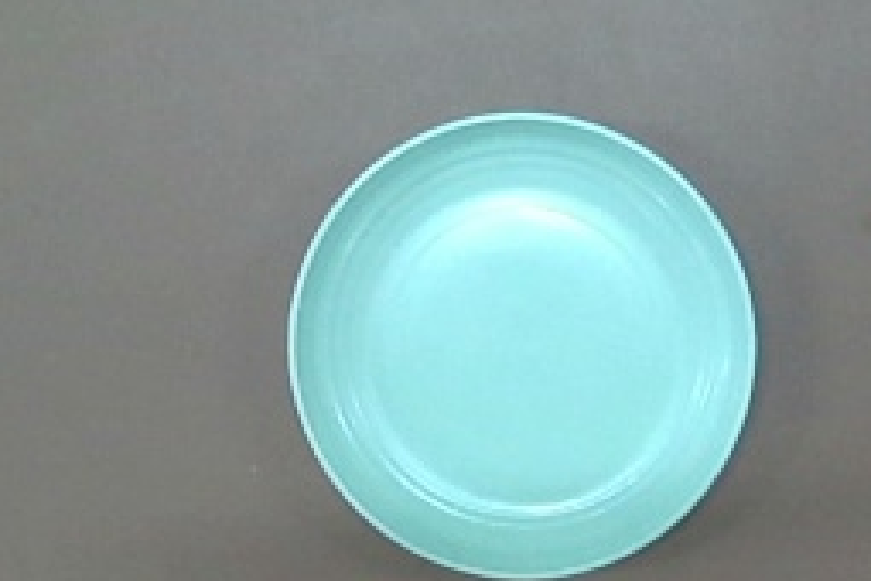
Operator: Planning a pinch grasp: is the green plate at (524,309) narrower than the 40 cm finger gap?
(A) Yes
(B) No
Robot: A
